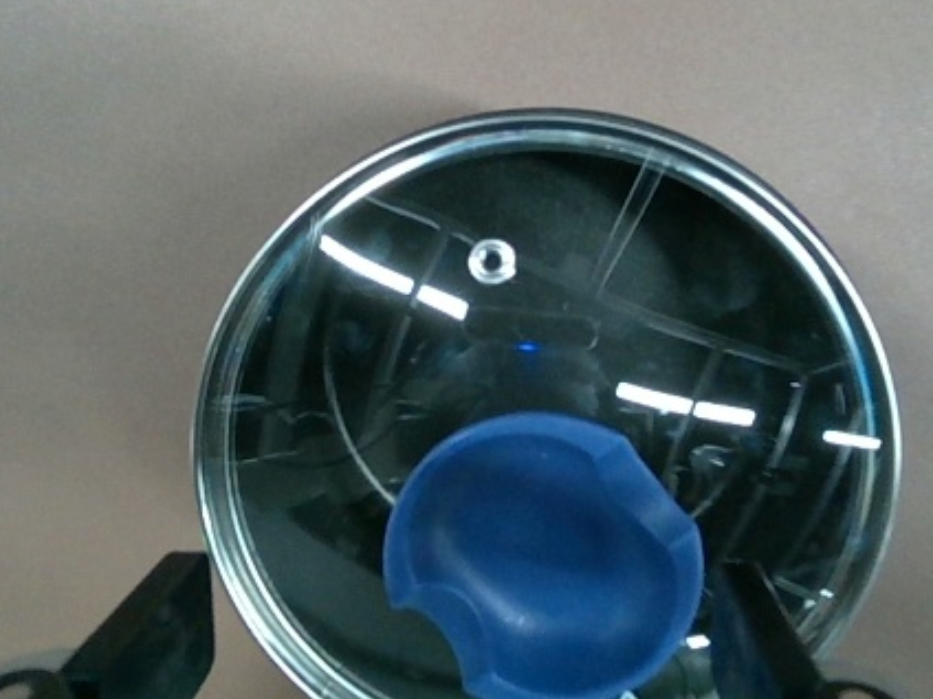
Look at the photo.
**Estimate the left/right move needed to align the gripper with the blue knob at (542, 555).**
Right: 1.5cm

